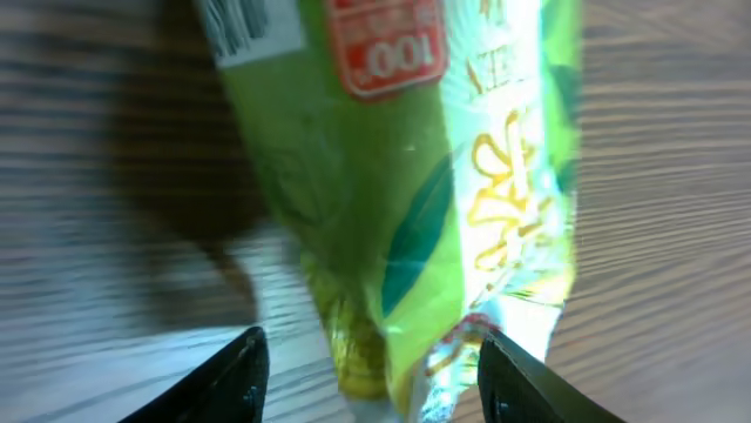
Q: If the barcode seen at x=256, y=27 and the green packet seen at x=403, y=98 swapped places, would the barcode seen at x=256, y=27 end up farther right in the picture? Return JSON.
A: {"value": "yes"}
Q: If you removed whichever of the barcode seen at x=256, y=27 or the red label seen at x=373, y=59 is further right in the image, which would remain? Return JSON.
A: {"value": "the barcode"}
